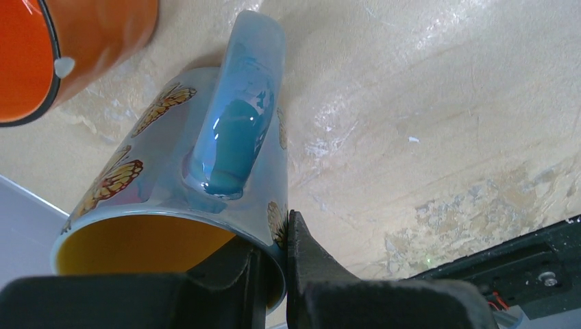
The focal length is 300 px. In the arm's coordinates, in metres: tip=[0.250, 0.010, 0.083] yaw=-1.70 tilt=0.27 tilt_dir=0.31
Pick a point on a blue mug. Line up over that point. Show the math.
Blue mug: pixel (188, 188)
Spot straight below the gripper: (295, 141)
Offset right in the image ≈ -0.021 m
Offset up in the image ≈ 0.048 m (measured parallel to the ground, though from here the point appears below the landing spot)
Image right, in the arm's axes = (cos(yaw), sin(yaw)) = (cos(-1.70), sin(-1.70)) = (-0.129, -0.992)
Image up, in the arm's axes = (-sin(yaw), cos(yaw)) = (0.992, -0.129)
Move = offset right * image right + offset up * image up = -0.021 * (-0.129, -0.992) + 0.048 * (0.992, -0.129) = (0.050, 0.015) m
New position = tip + move = (0.250, 0.010) + (0.050, 0.015) = (0.300, 0.025) m
Distance to move = sqrt(0.050^2 + 0.015^2) = 0.052 m
Lined up before the move (within 0.02 m)? 0.052 >= 0.02, so no
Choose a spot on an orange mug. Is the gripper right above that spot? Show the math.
Orange mug: pixel (67, 39)
Spot straight below the gripper: (295, 141)
Offset right in the image ≈ -0.069 m
Offset up in the image ≈ 0.083 m
Image right, in the arm's axes = (cos(yaw), sin(yaw)) = (cos(-1.70), sin(-1.70)) = (-0.129, -0.992)
Image up, in the arm's axes = (-sin(yaw), cos(yaw)) = (0.992, -0.129)
Move = offset right * image right + offset up * image up = -0.069 * (-0.129, -0.992) + 0.083 * (0.992, -0.129) = (0.091, 0.058) m
New position = tip + move = (0.250, 0.010) + (0.091, 0.058) = (0.341, 0.068) m
Distance to move = sqrt(0.091^2 + 0.058^2) = 0.108 m
Lined up (within 0.02 m)? 0.108 >= 0.02, so no
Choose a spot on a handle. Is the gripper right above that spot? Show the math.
Handle: pixel (242, 103)
Spot straight below the gripper: (295, 141)
Offset right in the image ≈ -0.005 m
Offset up in the image ≈ 0.071 m
Image right, in the arm's axes = (cos(yaw), sin(yaw)) = (cos(-1.70), sin(-1.70)) = (-0.129, -0.992)
Image up, in the arm's axes = (-sin(yaw), cos(yaw)) = (0.992, -0.129)
Move = offset right * image right + offset up * image up = -0.005 * (-0.129, -0.992) + 0.071 * (0.992, -0.129) = (0.071, -0.004) m
New position = tip + move = (0.250, 0.010) + (0.071, -0.004) = (0.321, 0.006) m
Distance to move = sqrt(0.071^2 + (-0.004)^2) = 0.071 m
Lined up (within 0.02 m)? 0.071 >= 0.02, so no
